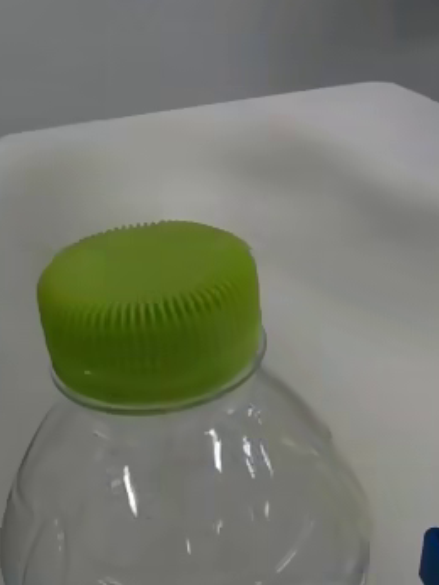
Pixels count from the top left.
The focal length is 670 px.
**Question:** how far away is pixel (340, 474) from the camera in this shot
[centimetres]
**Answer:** around 33.3 cm

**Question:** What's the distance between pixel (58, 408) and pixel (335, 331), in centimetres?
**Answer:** around 19.1 cm

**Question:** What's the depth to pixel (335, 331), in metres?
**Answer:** around 0.454 m

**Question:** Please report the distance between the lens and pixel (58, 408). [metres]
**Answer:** around 0.382 m

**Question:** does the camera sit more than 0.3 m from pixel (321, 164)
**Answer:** yes

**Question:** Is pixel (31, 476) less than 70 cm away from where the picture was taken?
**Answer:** yes

